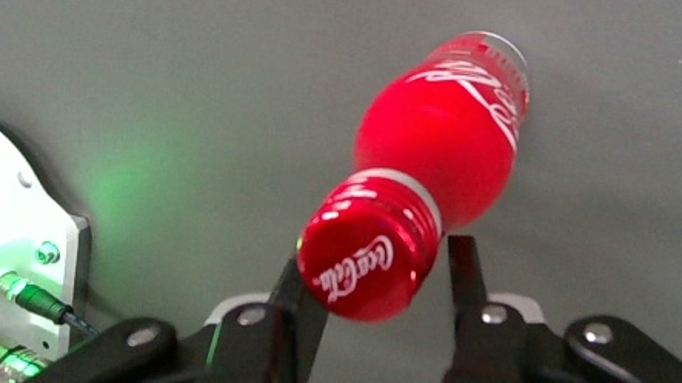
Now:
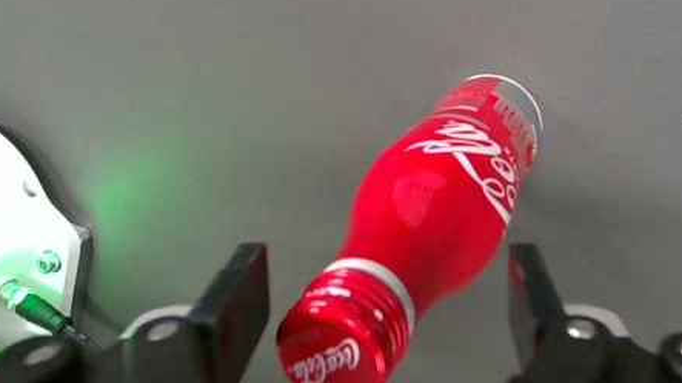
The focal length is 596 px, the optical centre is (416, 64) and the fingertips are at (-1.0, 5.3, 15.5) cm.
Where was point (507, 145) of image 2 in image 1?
[505, 82]
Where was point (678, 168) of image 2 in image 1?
[669, 112]
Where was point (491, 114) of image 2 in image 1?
[485, 58]
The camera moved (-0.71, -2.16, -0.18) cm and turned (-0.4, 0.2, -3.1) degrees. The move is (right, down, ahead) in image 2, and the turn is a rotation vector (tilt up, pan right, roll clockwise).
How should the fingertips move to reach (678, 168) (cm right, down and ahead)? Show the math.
Same point in image 1: (669, 112)
Lens distortion: small
Corrected for the turn = (669, 112) rotated by (0.4, -0.2, 3.1) degrees = (664, 121)
Disparity in y = 121 - 168 = -47 px
Pixels from centre = 121 - 64 = 57 px
Depth = (focal length · move down - pixels from centre · move ahead) / disparity = (596 · (-2.16) - 57 · (-0.18)) / (-47) = (-1287.36 - (-10.26)) / (-47) = -1277.1 / (-47) = 27.2 cm
Right of the camera = (x - centre x) · depth / focal length = (678 - 416) · 27.2 / 596 = 12.0 cm
Down from the camera = (y - centre y) · depth / focal length = (168 - 64) · 27.2 / 596 = 4.7 cm
Offset = (right, down, depth) - fingertips = (12.0, 4.7, 27.2) - (-1.0, 5.3, 15.5) = (13.0, -0.6, 11.7) cm
Between the fingers? no
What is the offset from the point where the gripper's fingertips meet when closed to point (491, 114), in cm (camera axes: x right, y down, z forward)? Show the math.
Same point in image 1: (485, 58)
Lens distortion: small
Corrected for the turn = (485, 58) rotated by (0.4, -0.2, 3.1) degrees = (483, 58)
Disparity in y = 58 - 114 = -56 px
Pixels from centre = 58 - 64 = -6 px
Depth = (focal length · move down - pixels from centre · move ahead) / disparity = (596 · (-2.16) - (-6) · (-0.18)) / (-56) = (-1287.36 - 1.08) / (-56) = -1288.44 / (-56) = 23.0 cm
Right of the camera = (x - centre x) · depth / focal length = (491 - 416) · 23.0 / 596 = 2.9 cm
Down from the camera = (y - centre y) · depth / focal length = (114 - 64) · 23.0 / 596 = 1.9 cm
Offset = (right, down, depth) - fingertips = (2.9, 1.9, 23.0) - (-1.0, 5.3, 15.5) = (3.9, -3.4, 7.5) cm
Between the fingers? no
